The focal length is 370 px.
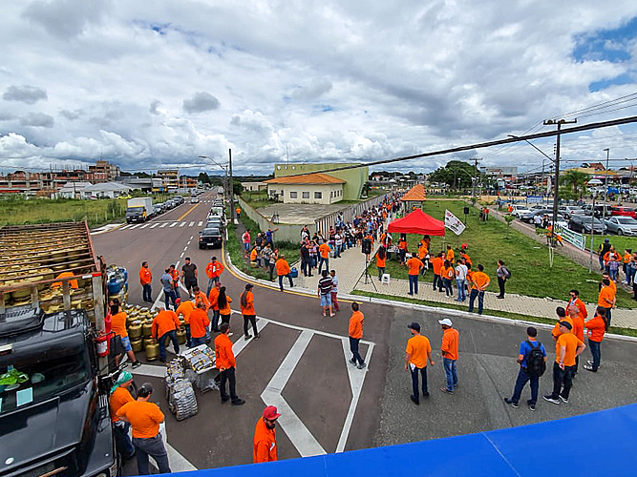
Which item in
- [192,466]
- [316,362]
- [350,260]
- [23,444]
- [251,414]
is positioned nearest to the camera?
[23,444]

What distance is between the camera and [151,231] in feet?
112

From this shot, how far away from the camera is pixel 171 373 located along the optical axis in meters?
7.21

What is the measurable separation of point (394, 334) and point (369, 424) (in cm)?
403

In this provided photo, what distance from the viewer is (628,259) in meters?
14.4

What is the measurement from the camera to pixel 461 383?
7.79 metres

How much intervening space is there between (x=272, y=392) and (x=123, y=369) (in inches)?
121

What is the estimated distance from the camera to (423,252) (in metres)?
16.1

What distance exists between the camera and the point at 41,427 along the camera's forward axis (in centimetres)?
447

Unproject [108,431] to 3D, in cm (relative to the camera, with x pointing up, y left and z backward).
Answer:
(-263, 286, -496)

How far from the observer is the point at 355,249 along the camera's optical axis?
22.9 meters

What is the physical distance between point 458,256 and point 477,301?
8529 millimetres

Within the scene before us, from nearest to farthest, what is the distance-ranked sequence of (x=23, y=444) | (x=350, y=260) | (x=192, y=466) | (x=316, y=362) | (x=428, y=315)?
1. (x=23, y=444)
2. (x=192, y=466)
3. (x=316, y=362)
4. (x=428, y=315)
5. (x=350, y=260)

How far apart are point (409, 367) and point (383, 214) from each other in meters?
27.4

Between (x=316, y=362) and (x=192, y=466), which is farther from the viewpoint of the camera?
(x=316, y=362)

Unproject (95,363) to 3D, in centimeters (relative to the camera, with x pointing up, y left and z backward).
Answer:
(-199, 353, -577)

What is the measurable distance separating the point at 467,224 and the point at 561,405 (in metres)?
31.8

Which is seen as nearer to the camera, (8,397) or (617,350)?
(8,397)

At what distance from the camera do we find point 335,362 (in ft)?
28.7

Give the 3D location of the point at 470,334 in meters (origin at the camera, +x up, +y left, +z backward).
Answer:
(-2.66, -4.20, -10.18)

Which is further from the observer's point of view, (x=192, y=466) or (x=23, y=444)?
(x=192, y=466)

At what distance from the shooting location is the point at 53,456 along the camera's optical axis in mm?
4221

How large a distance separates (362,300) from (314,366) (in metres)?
5.03
